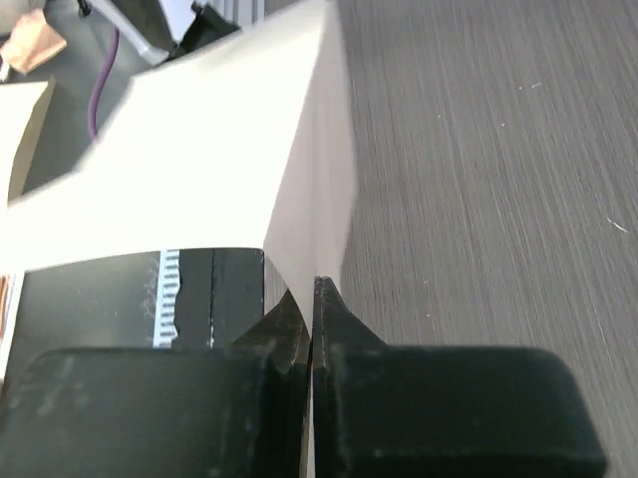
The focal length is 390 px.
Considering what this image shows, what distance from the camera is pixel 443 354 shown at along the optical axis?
0.034 m

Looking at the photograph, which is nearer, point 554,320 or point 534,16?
point 554,320

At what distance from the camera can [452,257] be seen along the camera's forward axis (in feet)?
1.351

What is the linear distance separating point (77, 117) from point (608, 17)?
0.714 meters

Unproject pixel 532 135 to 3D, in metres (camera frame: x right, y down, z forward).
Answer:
(0.242, -0.117, 0.440)

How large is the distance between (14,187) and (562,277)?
675mm

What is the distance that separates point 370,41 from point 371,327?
1.227 feet

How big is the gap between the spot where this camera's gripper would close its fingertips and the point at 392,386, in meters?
0.117

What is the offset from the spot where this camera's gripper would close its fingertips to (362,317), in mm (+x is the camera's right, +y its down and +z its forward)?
(46, 64, 258)

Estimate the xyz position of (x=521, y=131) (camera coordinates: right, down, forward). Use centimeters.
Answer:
(23.1, -12.3, 44.4)

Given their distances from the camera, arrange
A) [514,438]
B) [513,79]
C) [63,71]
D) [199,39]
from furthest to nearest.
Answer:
[63,71], [513,79], [199,39], [514,438]

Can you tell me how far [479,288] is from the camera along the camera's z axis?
0.397 m

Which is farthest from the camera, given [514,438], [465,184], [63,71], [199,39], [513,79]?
[63,71]

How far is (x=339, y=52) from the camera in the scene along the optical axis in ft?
1.669

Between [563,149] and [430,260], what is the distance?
0.197m

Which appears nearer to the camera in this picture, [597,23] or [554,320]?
[554,320]

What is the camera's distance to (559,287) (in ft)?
1.266

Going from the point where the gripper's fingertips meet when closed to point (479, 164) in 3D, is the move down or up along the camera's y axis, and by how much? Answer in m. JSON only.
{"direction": "up", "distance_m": 0.102}

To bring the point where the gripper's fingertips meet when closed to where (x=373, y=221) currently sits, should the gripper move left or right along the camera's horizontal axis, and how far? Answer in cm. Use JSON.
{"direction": "right", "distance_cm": 6.2}

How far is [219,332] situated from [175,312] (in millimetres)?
57

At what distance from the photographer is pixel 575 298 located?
0.380 m

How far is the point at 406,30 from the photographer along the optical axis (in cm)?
51.5

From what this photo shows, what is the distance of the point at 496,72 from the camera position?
0.474 m

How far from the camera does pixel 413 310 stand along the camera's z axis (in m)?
0.401

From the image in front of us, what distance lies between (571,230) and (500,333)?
0.133 meters

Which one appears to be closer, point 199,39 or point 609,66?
point 199,39

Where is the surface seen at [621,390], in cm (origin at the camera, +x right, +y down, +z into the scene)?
(27.3, 13.8, 35.0)
